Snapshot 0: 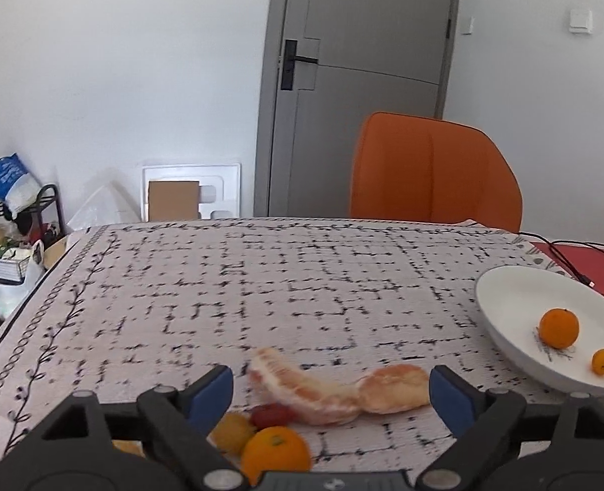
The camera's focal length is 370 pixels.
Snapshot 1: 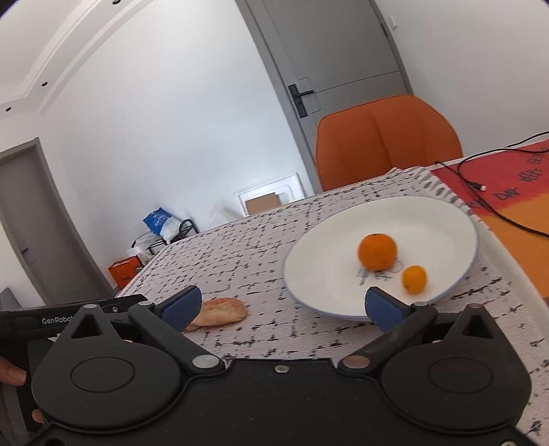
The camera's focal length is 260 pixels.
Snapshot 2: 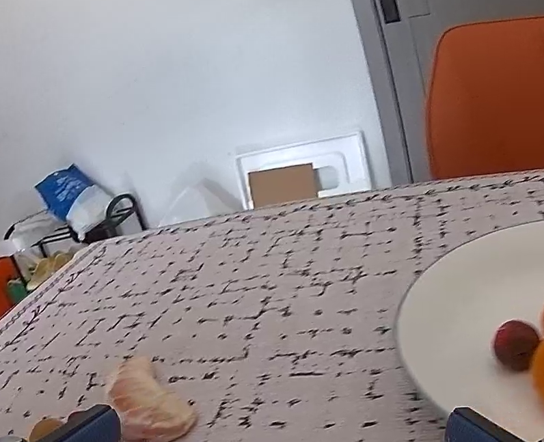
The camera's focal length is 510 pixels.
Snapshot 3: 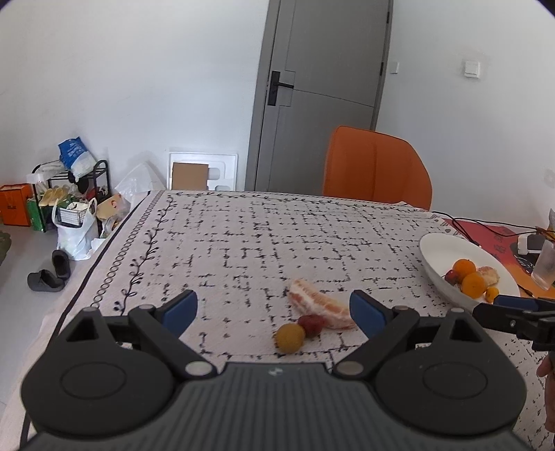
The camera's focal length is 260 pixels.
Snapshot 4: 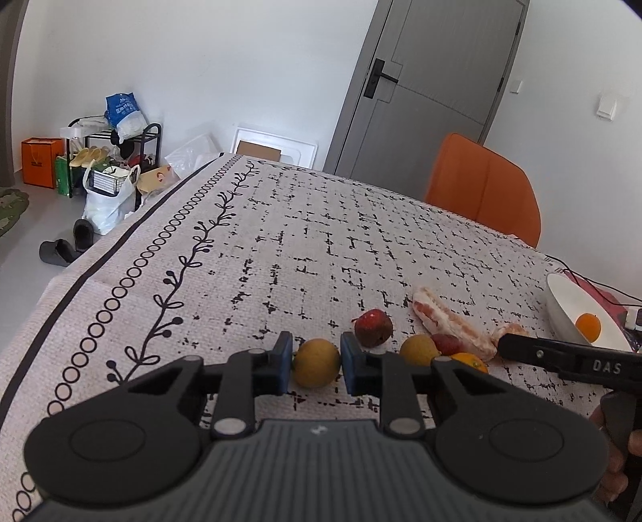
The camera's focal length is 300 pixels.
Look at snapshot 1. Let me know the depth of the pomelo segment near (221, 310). Around 282mm
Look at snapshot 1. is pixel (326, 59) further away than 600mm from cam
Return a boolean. True
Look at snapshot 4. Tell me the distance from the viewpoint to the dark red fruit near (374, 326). Around 183mm
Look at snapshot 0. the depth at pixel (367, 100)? Around 1652mm
